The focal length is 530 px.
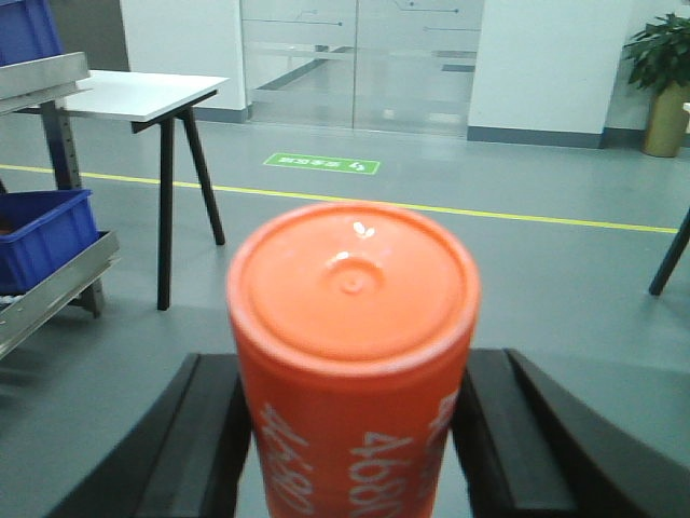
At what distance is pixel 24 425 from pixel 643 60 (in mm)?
3868

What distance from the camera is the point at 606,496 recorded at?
2.82 inches

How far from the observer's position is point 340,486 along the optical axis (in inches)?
3.61

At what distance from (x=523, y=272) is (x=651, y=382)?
64.0cm

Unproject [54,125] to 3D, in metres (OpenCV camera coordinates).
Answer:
(-0.887, -0.354, 1.642)

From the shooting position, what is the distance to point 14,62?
142.2 centimetres

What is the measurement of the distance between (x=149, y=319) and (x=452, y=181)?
75.26 inches

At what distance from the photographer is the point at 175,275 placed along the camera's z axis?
2.12 meters

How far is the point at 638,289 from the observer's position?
211.6 cm

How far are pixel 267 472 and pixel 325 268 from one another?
1.67 inches

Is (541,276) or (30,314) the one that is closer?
(30,314)

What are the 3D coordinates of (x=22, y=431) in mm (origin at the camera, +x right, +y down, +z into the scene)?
(-877, 514, 1461)

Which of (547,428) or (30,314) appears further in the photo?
(30,314)

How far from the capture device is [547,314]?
1892 millimetres

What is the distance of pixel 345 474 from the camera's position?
0.293ft

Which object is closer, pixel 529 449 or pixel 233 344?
pixel 529 449

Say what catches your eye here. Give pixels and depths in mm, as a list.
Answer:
- orange capacitor (353, 325): 82 mm

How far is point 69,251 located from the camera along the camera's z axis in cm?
173.4
